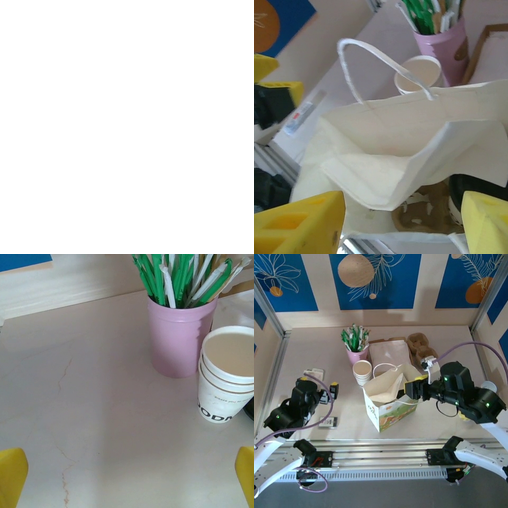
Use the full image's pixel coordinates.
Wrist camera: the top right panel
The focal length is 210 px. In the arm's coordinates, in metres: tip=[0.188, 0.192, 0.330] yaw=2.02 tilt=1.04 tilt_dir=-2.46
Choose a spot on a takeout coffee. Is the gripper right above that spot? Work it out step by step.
Takeout coffee: at (481, 186)
Where the gripper would land: (468, 235)
Gap right in the image ~ 0.033 m
Gap up in the image ~ 0.045 m
Image right, in the arm's axes = (cos(yaw), sin(yaw)) = (cos(2.02), sin(2.02)) = (-0.434, 0.901)
Image up, in the arm's axes = (-sin(yaw), cos(yaw)) = (-0.901, -0.434)
Move = gap right * image right + gap up * image up = 0.033 * (-0.434, 0.901) + 0.045 * (-0.901, -0.434) = (-0.055, 0.010) m
Target = tip + move = (0.188, 0.192) + (-0.055, 0.010) = (0.133, 0.202) m
Distance to move = sqrt((-0.055)**2 + 0.010**2) = 0.056 m
Lined up (within 0.02 m)? 0.056 >= 0.02, so no
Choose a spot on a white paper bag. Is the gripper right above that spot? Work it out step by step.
White paper bag: at (391, 137)
Where the gripper would land: (468, 235)
Gap right in the image ~ -0.057 m
Gap up in the image ~ 0.096 m
Image right, in the arm's axes = (cos(yaw), sin(yaw)) = (cos(2.02), sin(2.02)) = (-0.434, 0.901)
Image up, in the arm's axes = (-sin(yaw), cos(yaw)) = (-0.901, -0.434)
Move = gap right * image right + gap up * image up = -0.057 * (-0.434, 0.901) + 0.096 * (-0.901, -0.434) = (-0.062, -0.093) m
Target = tip + move = (0.188, 0.192) + (-0.062, -0.093) = (0.126, 0.099) m
Distance to move = sqrt((-0.062)**2 + (-0.093)**2) = 0.112 m
Lined up (within 0.02 m)? 0.112 >= 0.02, so no
